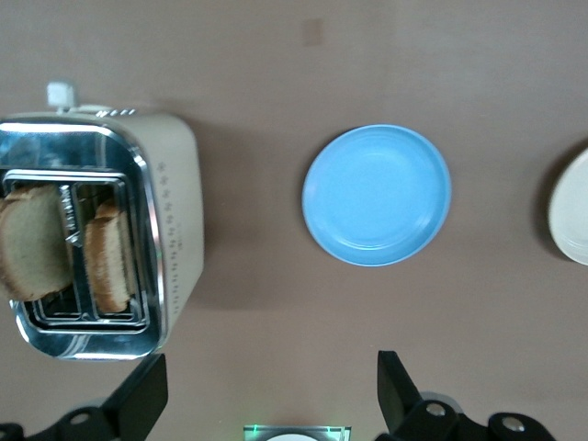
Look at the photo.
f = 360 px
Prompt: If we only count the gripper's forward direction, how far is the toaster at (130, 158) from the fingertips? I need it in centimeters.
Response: 14.9 centimeters.

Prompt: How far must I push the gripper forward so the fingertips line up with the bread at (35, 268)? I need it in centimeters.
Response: Roughly 15.4 centimeters ahead of the tips.

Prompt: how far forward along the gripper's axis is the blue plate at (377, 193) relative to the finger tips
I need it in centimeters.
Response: It's 34.3 centimeters.

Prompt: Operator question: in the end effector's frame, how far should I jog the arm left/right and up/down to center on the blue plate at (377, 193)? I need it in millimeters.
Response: Shift 122 millimeters right and 76 millimeters up.

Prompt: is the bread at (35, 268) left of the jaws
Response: Yes

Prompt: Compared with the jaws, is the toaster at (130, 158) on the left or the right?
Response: For the toaster at (130, 158), it's left.

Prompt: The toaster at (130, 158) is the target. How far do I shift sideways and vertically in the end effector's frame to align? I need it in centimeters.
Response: You'd move 13.3 centimeters left and 10.6 centimeters up.

